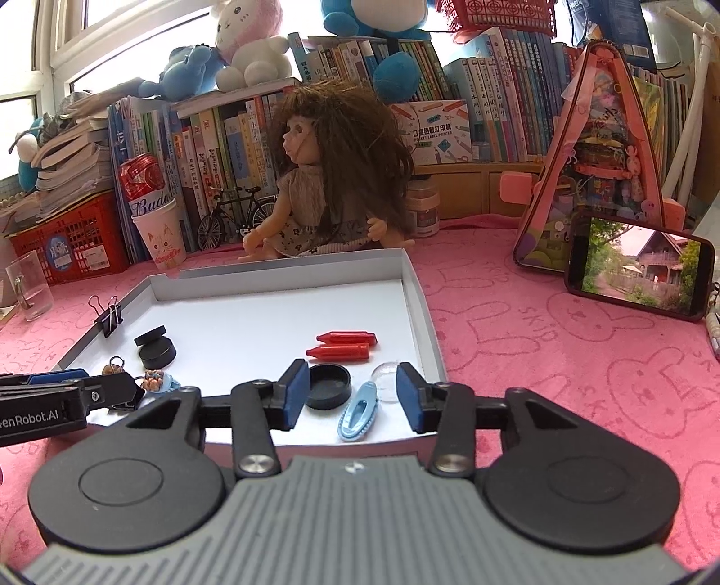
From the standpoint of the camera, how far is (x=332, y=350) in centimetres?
23.4

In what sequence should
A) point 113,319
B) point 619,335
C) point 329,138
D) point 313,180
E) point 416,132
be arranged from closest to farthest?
point 619,335 < point 113,319 < point 329,138 < point 313,180 < point 416,132

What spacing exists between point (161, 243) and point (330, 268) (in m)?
0.295

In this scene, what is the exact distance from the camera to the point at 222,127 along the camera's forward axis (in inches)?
18.59

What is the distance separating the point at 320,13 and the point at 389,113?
28.3cm

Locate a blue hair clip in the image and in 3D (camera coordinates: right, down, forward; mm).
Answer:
(358, 412), at (1, 71, 180)

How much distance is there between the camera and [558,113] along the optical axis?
1.432 ft

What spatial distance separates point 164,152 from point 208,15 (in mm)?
367

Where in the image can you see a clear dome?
(386, 375)

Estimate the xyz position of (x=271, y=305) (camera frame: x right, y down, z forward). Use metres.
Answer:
(-0.082, 0.019, 0.319)

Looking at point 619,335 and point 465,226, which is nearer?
point 619,335

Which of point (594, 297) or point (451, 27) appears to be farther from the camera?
point (451, 27)

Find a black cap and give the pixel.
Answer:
[329,386]

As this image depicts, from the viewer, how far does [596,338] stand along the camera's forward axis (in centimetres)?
21.4

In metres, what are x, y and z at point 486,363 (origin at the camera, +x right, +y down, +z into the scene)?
(0.090, 0.053, 0.215)

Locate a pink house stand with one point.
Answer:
(599, 158)

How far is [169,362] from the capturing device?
0.805 ft

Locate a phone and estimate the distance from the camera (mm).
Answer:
(639,268), 230 mm

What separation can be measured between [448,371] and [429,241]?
0.814 feet

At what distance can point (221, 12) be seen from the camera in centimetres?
44.5

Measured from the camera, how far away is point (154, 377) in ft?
0.678

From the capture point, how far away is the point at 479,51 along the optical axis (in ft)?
1.337
